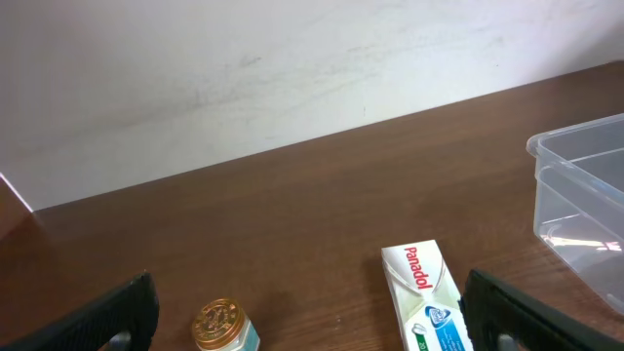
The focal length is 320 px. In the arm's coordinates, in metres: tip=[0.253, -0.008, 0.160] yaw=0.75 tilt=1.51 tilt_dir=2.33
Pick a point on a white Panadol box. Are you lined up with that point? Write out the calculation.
White Panadol box: pixel (423, 289)
Where the gripper would land if lowered vertically: below the picture
Gap right in the picture ~ 0.059 m
Gap up in the picture ~ 0.108 m
Picture right, in the arm's axes = (cos(yaw), sin(yaw)) = (cos(0.75), sin(0.75)) = (0.732, 0.682)
Picture up, in the arm's axes = (-sin(yaw), cos(yaw)) = (-0.682, 0.732)
Move = gap right * picture right + gap up * picture up = 0.059 * (0.732, 0.682) + 0.108 * (-0.682, 0.732) = (-0.030, 0.119) m
New position = tip + move = (0.253, -0.008) + (-0.030, 0.119) = (0.223, 0.111) m
Length of the move = sqrt((-0.030)**2 + 0.119**2) = 0.123 m
Lined up (within 0.02 m)? 0.123 >= 0.02, so no
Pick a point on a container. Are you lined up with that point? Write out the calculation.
Container: pixel (577, 151)
Where the gripper would land if lowered vertically: below the picture
Gap right in the picture ~ 0.220 m
Gap up in the picture ~ 0.186 m
Picture right, in the arm's axes = (cos(yaw), sin(yaw)) = (cos(0.75), sin(0.75)) = (0.732, 0.682)
Picture up, in the arm's axes = (-sin(yaw), cos(yaw)) = (-0.682, 0.732)
Move = gap right * picture right + gap up * picture up = 0.220 * (0.732, 0.682) + 0.186 * (-0.682, 0.732) = (0.034, 0.286) m
New position = tip + move = (0.253, -0.008) + (0.034, 0.286) = (0.287, 0.278) m
Length of the move = sqrt(0.034**2 + 0.286**2) = 0.288 m
Lined up (within 0.02 m)? 0.288 >= 0.02, so no
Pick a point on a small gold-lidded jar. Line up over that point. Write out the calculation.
Small gold-lidded jar: pixel (221, 328)
Where the gripper would land if lowered vertically: below the picture
Gap right in the picture ~ -0.095 m
Gap up in the picture ~ 0.082 m
Picture right, in the arm's axes = (cos(yaw), sin(yaw)) = (cos(0.75), sin(0.75)) = (0.732, 0.682)
Picture up, in the arm's axes = (-sin(yaw), cos(yaw)) = (-0.682, 0.732)
Move = gap right * picture right + gap up * picture up = -0.095 * (0.732, 0.682) + 0.082 * (-0.682, 0.732) = (-0.125, -0.005) m
New position = tip + move = (0.253, -0.008) + (-0.125, -0.005) = (0.128, -0.013) m
Length of the move = sqrt((-0.125)**2 + (-0.005)**2) = 0.125 m
Lined up already (within 0.02 m)? 0.125 >= 0.02, so no
